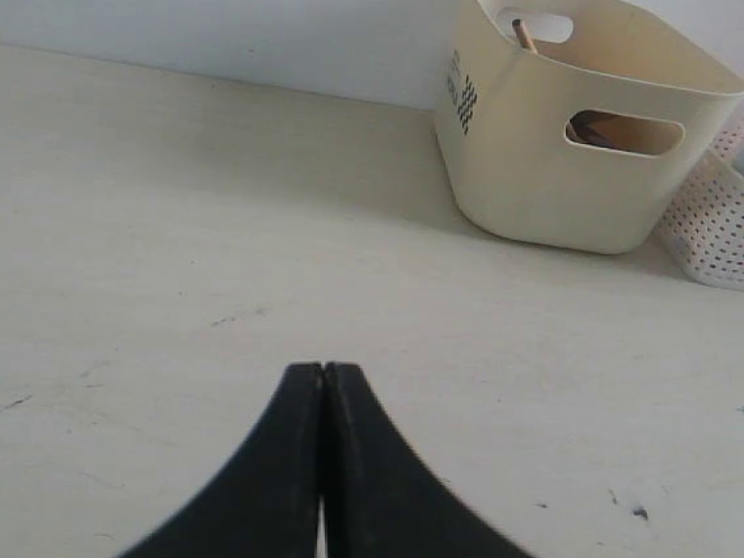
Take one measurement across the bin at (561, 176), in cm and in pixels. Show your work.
True size ≈ 22.7 cm
Opposite edges: (440, 90), (703, 151)
Size in pixels = √((703 - 440)² + (151 - 90)²) = 270 px
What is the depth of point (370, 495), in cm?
7.5
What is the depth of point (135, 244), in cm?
42.0
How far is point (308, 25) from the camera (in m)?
0.629
